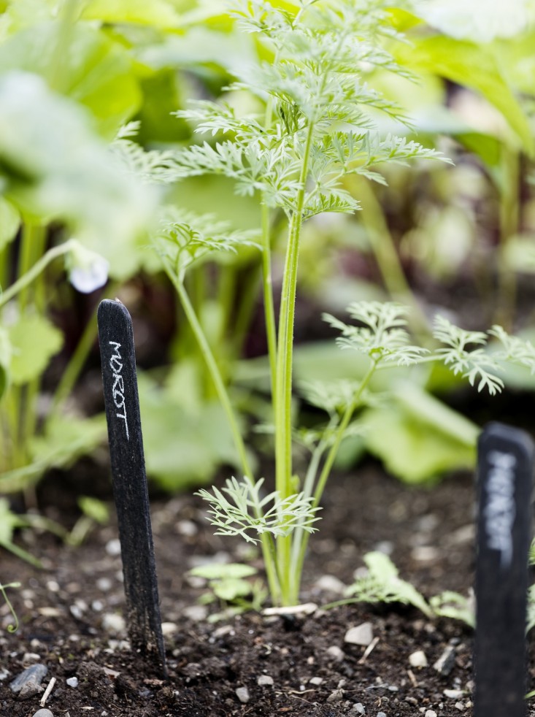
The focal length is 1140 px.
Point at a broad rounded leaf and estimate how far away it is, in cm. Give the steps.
Location: (32, 347)
Edge pixels: (18, 384), (43, 317)
Size in the image = √((43 - 18)² + (384 - 317)²) = 72 px
Actual size ≈ 3.1 cm
Depth = focal length · actual size / size in the image = 1140 · 3.1 / 72 = 49.1 cm
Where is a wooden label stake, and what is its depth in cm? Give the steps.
Location: (129, 477)
Edge pixels: (112, 302), (164, 673)
Size in the image = √((164 - 112)² + (673 - 302)²) = 375 px
Actual size ≈ 12.3 cm
Depth = focal length · actual size / size in the image = 1140 · 12.3 / 375 = 37.4 cm
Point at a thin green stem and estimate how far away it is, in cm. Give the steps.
Location: (285, 363)
Edge pixels: (282, 597), (311, 123)
Size in the image = √((311 - 282)² + (597 - 123)²) = 475 px
Actual size ≈ 16.4 cm
Depth = focal length · actual size / size in the image = 1140 · 16.4 / 475 = 39.4 cm
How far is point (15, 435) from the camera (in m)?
0.53
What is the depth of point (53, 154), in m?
0.29
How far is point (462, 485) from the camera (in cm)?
61.3
